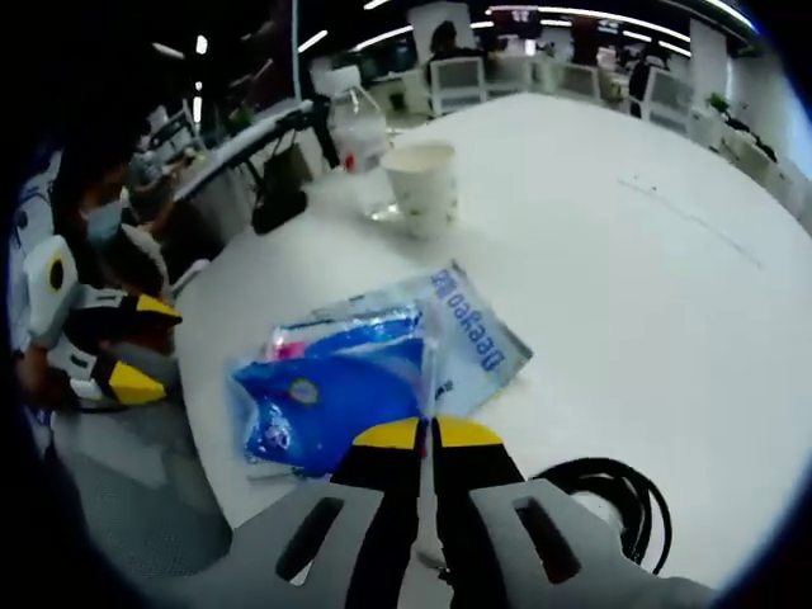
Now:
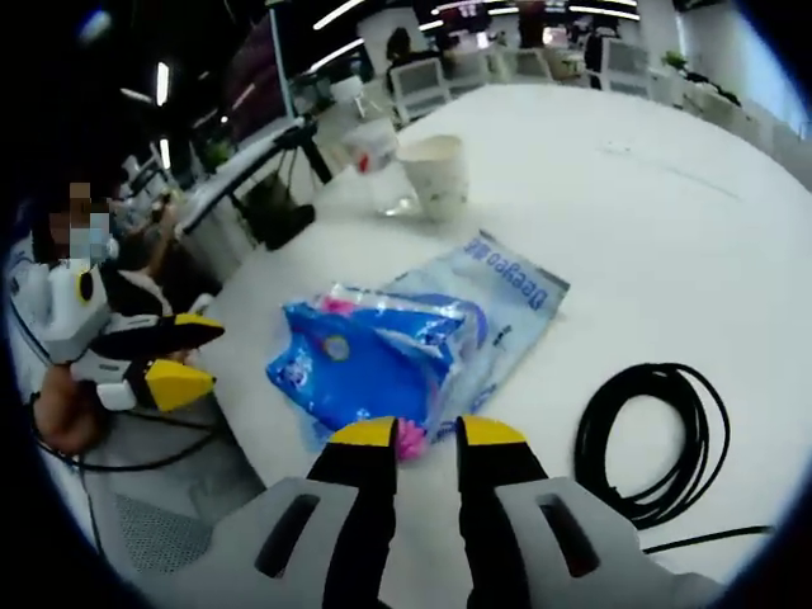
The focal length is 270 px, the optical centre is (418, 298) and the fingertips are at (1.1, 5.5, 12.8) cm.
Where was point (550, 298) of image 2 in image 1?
[506, 363]
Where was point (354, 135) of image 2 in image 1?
[350, 129]
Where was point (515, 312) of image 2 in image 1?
[465, 369]
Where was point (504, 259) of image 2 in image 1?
[466, 303]
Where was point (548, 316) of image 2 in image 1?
[500, 383]
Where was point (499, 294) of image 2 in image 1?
[452, 343]
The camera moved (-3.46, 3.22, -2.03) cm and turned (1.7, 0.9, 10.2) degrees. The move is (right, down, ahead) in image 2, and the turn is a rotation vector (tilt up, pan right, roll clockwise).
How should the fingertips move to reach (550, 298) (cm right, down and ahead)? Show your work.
Match in image 1: (506, 363)
Lens distortion: small
Without the rotation = (506, 363) rotated by (-1.7, -0.9, -10.2) degrees = (513, 355)
Shift in y = 355 − 298 = 57 px
Pixels from centre = 355 − 298 = 57 px
Depth = (focal length × move down − pixels from centre × move ahead) / shift = (270 × 3.22 − 57 × (-2.03)) / 57 = (869.4 − (-115.71)) / 57 = 985.11 / 57 = 17.3 cm
Right of the camera ≈ 9.2 cm
Down from the camera ≈ 0.0 cm
Offset = (right, down, depth) − fingertips = (9.2, 0.0, 17.3) − (1.1, 5.5, 12.8) = (8.1, -5.5, 4.5) cm
Would closing now pinch that exact spot? no
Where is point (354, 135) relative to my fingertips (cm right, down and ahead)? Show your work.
Match in image 1: (350, 129)
Lens distortion: too large to triangulate
Depth ≈ 23.9 cm
Right of the camera ≈ -6.7 cm
Down from the camera ≈ -17.1 cm
Offset = (right, down, depth) − fingertips = (-6.7, -17.1, 23.9) − (1.1, 5.5, 12.8) = (-7.8, -22.6, 11.1) cm
Would closing now pinch that exact spot? no
